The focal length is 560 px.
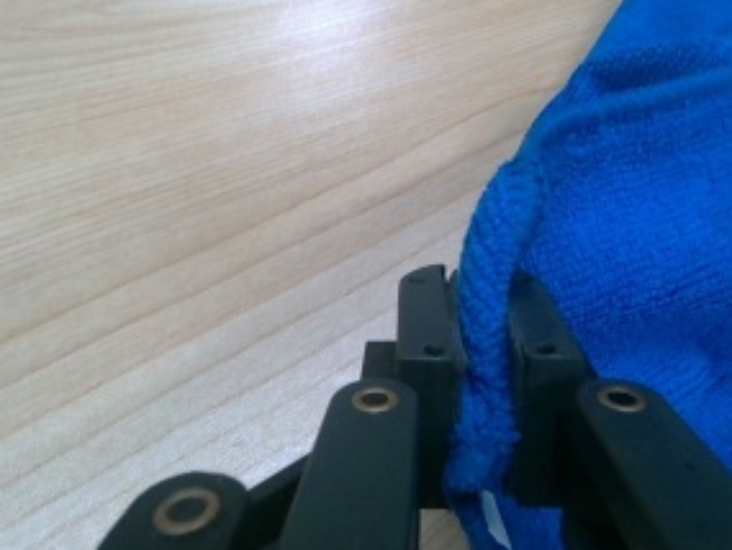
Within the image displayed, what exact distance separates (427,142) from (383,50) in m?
0.04

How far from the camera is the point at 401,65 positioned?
192 mm

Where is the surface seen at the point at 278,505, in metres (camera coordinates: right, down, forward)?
(-0.010, 0.027, 0.065)

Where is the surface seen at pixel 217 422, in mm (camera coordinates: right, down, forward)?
(-33, 33, 125)

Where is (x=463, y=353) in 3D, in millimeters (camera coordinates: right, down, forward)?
(14, 11, 80)

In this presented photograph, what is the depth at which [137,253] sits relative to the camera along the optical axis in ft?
0.48

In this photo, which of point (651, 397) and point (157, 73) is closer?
point (651, 397)

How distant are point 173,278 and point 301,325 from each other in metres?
0.03

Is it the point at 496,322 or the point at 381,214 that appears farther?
the point at 381,214

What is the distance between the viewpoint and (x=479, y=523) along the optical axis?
0.274 feet

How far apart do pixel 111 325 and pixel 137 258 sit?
19 millimetres

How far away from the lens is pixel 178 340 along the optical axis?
134mm

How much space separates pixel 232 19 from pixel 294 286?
108 mm

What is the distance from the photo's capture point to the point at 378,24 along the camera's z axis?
0.20 m

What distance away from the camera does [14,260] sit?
142 mm

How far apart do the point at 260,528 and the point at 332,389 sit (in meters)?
0.07

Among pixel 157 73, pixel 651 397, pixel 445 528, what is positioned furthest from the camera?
pixel 157 73

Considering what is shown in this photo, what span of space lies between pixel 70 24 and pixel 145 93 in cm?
4.0

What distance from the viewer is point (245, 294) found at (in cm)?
14.2

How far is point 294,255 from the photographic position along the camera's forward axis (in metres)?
0.15

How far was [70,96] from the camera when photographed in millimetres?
171

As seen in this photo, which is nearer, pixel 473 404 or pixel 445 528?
pixel 473 404

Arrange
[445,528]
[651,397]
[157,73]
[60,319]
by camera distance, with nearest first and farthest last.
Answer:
1. [651,397]
2. [445,528]
3. [60,319]
4. [157,73]
